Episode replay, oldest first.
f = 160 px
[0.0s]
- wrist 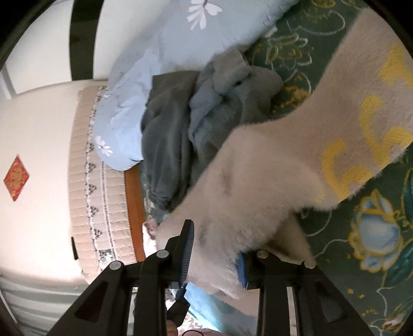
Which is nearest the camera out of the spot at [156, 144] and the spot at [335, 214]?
The spot at [335, 214].
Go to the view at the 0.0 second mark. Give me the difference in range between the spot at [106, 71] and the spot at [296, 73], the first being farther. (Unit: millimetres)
796 mm.
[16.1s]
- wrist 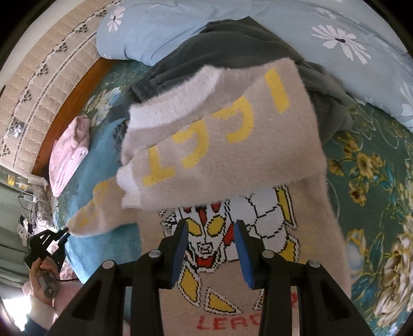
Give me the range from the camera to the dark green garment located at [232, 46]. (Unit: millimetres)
188 mm.
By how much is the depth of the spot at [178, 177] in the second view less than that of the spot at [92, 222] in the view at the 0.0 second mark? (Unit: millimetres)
650 mm.
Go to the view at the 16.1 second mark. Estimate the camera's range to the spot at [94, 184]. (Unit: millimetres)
363 mm.
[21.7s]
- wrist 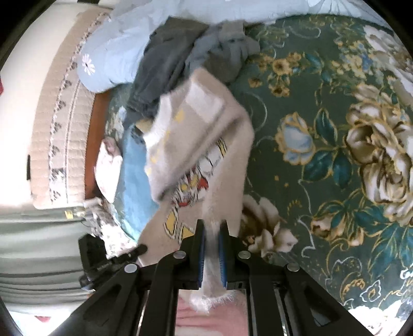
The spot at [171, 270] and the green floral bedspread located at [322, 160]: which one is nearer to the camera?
The spot at [171, 270].
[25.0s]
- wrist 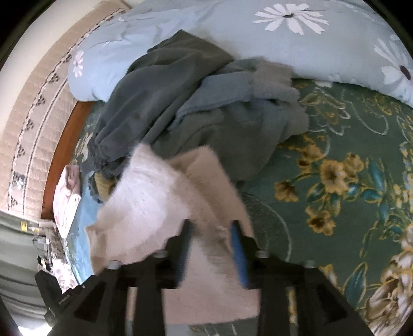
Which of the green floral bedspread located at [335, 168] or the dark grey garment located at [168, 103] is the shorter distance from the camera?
The green floral bedspread.
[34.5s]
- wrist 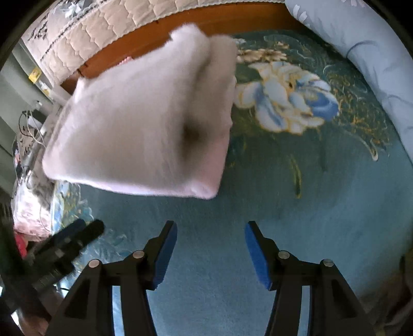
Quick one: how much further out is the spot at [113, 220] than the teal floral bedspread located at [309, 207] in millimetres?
46 mm.
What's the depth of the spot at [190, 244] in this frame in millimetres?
164 mm.
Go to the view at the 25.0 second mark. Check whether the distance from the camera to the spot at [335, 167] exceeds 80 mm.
Yes.
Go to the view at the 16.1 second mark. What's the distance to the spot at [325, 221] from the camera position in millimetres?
165 mm.
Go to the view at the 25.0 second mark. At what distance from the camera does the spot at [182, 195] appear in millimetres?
129 mm.
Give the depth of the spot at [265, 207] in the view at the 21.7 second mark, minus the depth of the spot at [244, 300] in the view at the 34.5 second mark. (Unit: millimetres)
140 mm.
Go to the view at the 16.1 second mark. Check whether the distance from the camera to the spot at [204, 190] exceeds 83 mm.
Yes.
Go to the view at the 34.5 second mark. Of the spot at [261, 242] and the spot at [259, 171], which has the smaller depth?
The spot at [261, 242].
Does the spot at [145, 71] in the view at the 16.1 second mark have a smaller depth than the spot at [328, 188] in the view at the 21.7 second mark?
No.
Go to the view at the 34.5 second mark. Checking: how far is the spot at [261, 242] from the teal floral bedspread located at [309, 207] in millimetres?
100 mm.
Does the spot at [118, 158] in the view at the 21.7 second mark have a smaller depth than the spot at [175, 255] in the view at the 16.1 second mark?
No.
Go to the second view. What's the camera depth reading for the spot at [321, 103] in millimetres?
174 mm.
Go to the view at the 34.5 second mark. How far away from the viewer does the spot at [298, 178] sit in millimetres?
161 mm.
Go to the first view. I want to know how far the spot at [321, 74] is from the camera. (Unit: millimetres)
101 mm.
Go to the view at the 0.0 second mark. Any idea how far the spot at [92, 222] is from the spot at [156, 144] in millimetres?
996 mm.
